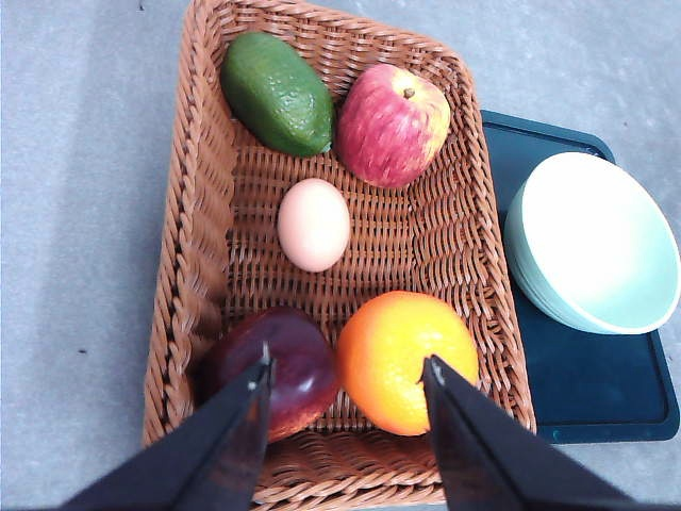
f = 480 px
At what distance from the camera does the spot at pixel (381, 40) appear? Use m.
0.34 m, roughly.

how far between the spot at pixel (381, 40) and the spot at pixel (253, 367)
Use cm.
Roughly 29 cm.

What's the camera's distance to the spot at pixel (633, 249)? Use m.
The spot at pixel (633, 249) sits about 0.39 m away.

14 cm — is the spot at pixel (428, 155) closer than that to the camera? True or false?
false

